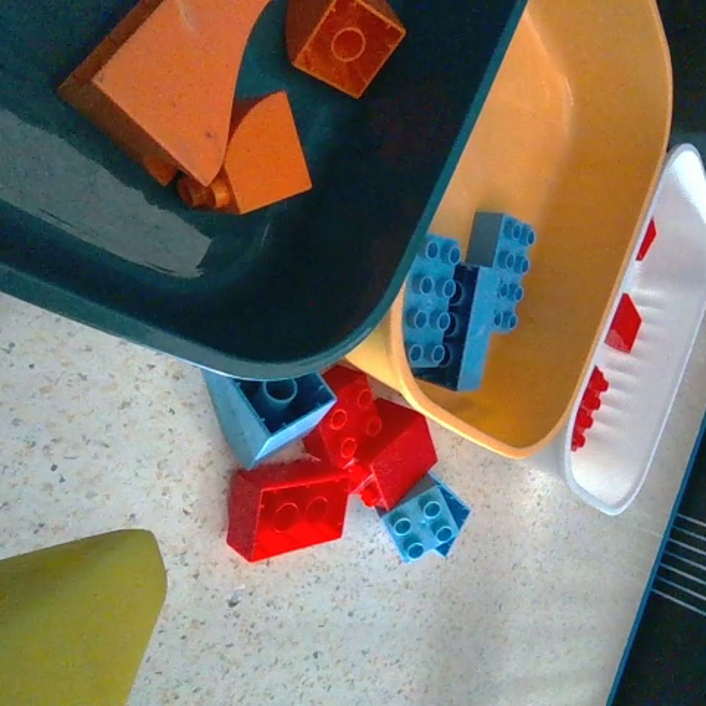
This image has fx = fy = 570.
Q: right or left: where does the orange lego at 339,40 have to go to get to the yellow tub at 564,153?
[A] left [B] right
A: B
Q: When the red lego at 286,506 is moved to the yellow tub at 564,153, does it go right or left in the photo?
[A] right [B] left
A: A
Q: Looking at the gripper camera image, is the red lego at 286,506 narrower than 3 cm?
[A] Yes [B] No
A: B
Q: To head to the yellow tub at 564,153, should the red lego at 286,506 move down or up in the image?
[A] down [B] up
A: B
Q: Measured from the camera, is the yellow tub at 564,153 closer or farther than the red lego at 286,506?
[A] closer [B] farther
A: B
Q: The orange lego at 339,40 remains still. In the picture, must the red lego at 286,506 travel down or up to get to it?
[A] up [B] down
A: A
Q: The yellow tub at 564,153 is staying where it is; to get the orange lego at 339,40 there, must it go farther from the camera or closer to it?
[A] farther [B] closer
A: A
